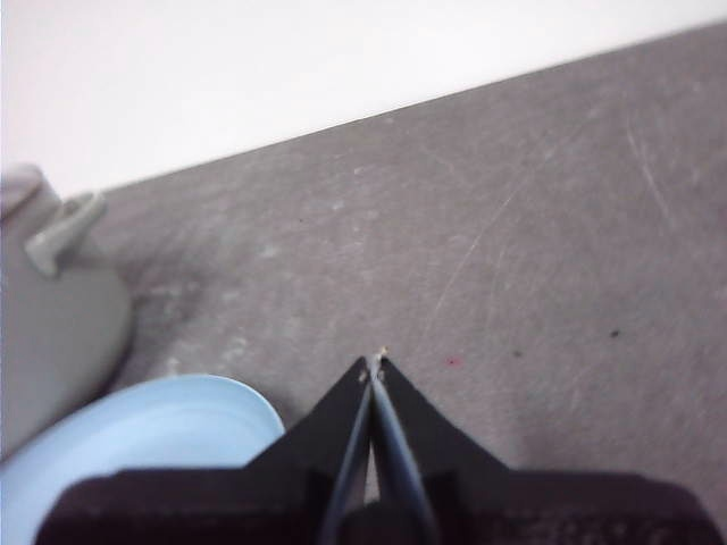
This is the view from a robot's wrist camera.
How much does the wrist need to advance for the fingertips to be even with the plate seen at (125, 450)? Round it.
13cm
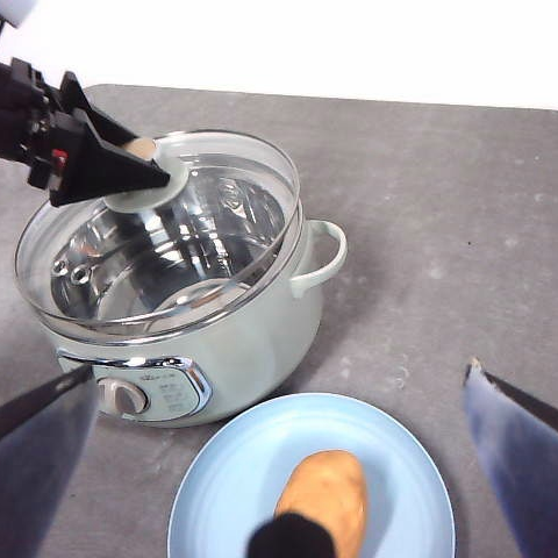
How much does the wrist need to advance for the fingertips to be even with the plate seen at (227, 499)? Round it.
20cm
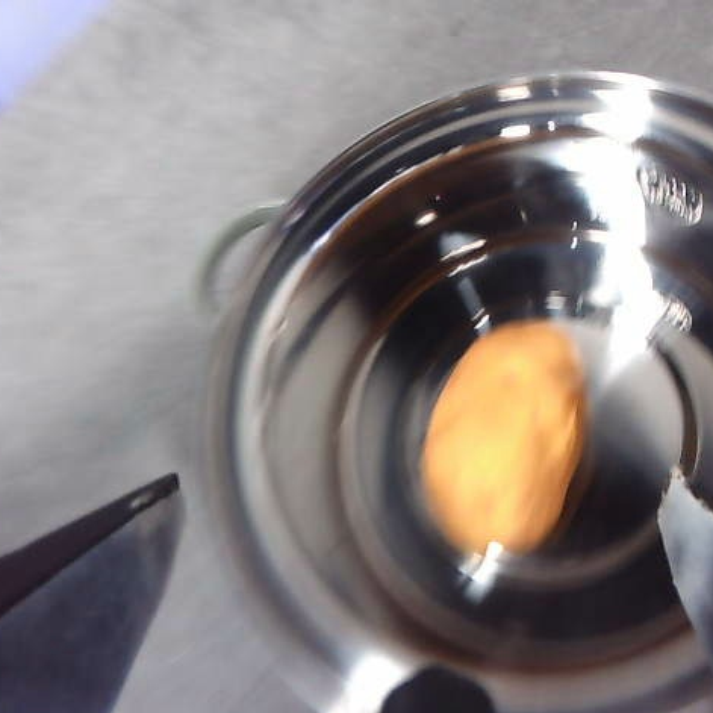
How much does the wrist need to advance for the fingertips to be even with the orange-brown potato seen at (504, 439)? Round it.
11cm
